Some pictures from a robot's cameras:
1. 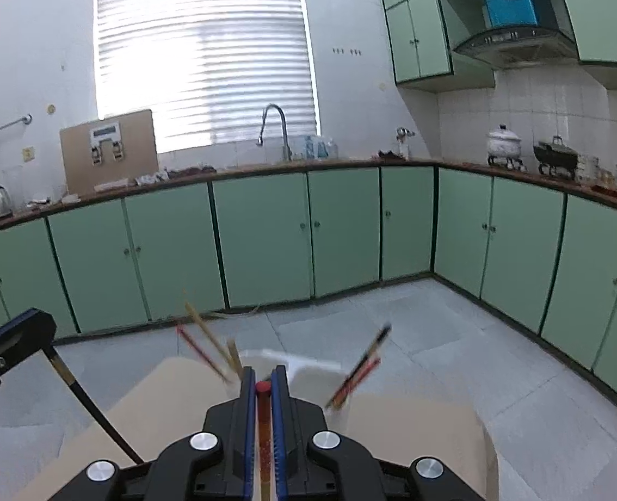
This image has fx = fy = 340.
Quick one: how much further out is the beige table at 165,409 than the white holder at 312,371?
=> 0.07 m
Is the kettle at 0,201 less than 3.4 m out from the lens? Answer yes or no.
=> yes
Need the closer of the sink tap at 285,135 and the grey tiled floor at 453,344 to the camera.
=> the grey tiled floor
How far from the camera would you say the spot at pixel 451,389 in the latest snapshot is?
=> 1.16 m
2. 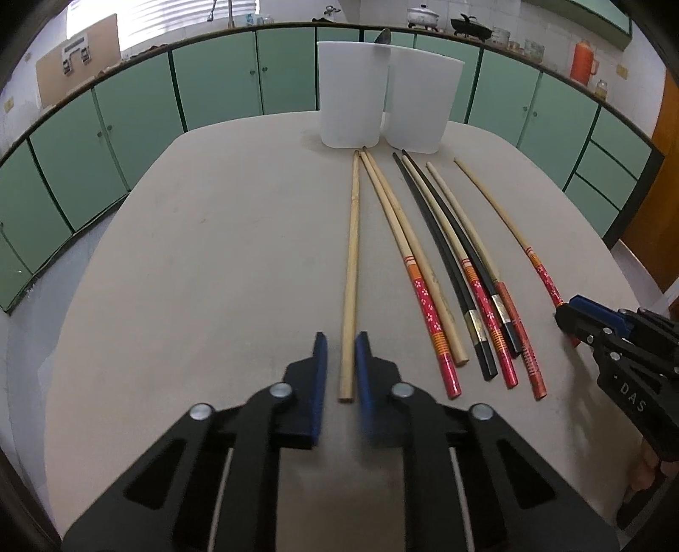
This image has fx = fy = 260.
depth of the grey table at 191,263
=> 0.16 m
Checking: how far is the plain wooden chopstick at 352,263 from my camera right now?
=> 0.16 m
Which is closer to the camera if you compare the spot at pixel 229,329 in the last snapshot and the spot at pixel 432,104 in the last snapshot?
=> the spot at pixel 229,329 in the last snapshot
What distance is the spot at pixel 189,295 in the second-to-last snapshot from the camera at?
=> 1.67 m
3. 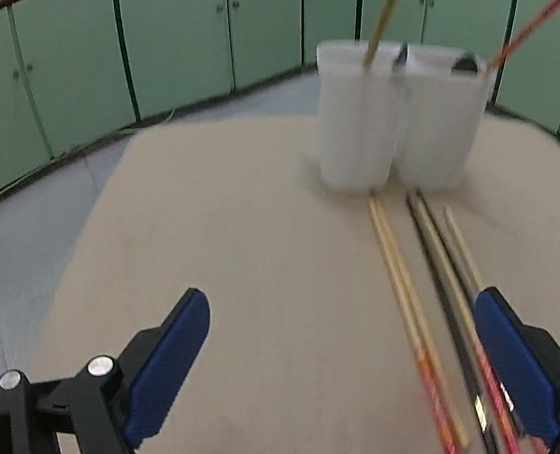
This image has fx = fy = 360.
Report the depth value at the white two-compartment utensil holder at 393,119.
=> 0.28 m
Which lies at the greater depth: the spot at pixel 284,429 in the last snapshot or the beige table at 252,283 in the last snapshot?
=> the beige table at 252,283 in the last snapshot
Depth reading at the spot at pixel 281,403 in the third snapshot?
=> 0.19 m
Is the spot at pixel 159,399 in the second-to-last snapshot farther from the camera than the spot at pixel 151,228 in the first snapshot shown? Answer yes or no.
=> no
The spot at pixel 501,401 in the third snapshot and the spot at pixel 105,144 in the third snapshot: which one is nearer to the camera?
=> the spot at pixel 501,401 in the third snapshot
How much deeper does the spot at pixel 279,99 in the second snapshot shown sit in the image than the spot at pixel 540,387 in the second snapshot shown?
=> 1.24 m
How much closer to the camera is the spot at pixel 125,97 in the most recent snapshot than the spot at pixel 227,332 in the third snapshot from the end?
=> 0.24 m
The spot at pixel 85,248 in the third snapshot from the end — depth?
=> 1.41 m
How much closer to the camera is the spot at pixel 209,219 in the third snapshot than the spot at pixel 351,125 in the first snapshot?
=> 1.99 m
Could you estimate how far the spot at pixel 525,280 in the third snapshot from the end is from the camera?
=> 1.43 m
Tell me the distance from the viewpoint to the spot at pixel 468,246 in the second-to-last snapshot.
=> 0.17 m
